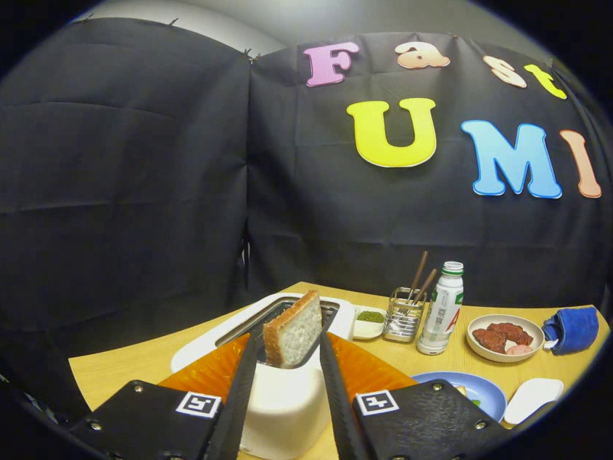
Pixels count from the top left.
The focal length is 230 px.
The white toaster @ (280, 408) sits nine centimetres from the camera.
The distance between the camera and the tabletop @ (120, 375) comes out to twenty-two centimetres.
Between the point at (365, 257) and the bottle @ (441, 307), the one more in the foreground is the bottle @ (441, 307).
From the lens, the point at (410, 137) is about sixty-eight centimetres away.
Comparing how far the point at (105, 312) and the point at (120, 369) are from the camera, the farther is the point at (105, 312).
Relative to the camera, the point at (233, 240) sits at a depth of ninety-two centimetres.
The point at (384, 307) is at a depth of sixty centimetres.
